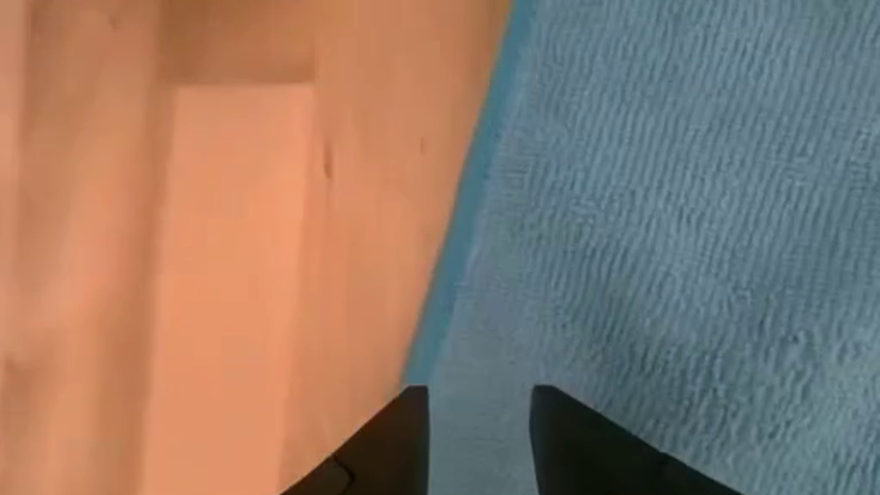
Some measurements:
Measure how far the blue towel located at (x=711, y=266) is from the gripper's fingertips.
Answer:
Approximately 5.4cm.
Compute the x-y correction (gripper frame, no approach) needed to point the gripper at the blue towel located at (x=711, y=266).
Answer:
Right 4.6cm and up 2.4cm.
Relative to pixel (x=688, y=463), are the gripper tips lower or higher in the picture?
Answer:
Higher.
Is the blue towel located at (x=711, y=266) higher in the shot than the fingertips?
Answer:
Yes.
